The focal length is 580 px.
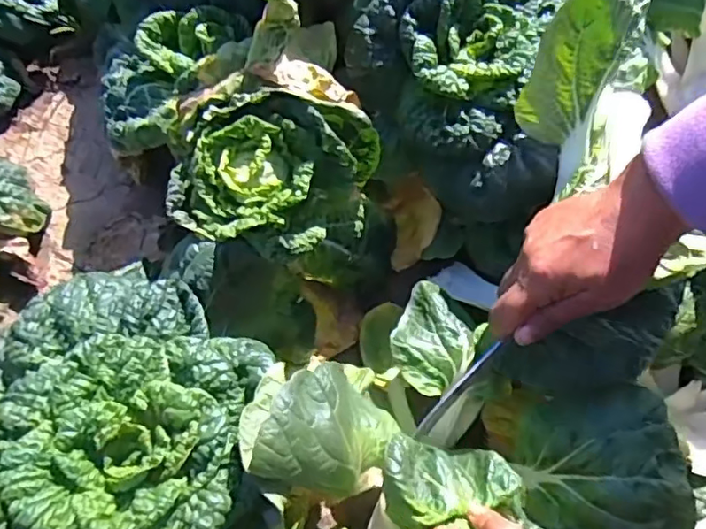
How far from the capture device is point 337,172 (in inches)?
16.44

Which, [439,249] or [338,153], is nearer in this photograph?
[338,153]

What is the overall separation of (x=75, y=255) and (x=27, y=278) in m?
0.047

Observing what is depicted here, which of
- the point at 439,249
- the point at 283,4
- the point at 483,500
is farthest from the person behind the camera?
the point at 439,249

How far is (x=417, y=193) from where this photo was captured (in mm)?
497

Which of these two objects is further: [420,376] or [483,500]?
[420,376]

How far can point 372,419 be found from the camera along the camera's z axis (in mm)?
370

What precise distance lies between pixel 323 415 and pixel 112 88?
1.023 feet

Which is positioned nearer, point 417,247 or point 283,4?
point 283,4

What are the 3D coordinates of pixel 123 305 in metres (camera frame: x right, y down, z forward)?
(-0.158, 0.028, 0.396)

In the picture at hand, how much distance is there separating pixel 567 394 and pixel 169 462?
263 millimetres

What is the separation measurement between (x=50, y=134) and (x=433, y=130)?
382 mm

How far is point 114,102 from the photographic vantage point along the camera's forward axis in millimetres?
455

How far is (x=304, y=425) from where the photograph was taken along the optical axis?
1.045 feet

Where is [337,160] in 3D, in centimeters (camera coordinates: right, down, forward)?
(-1.1, -7.4, 40.7)

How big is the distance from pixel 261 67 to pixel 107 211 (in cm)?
23.2

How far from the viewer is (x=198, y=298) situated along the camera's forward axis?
1.265ft

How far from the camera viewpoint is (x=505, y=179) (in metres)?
0.446

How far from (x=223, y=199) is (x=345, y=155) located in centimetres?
9.1

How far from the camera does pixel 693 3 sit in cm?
49.2

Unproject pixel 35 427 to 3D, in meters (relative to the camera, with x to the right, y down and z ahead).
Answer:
(-0.191, 0.099, 0.347)

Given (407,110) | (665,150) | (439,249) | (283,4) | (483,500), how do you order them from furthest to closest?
(439,249) → (407,110) → (283,4) → (483,500) → (665,150)

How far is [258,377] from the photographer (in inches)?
14.18
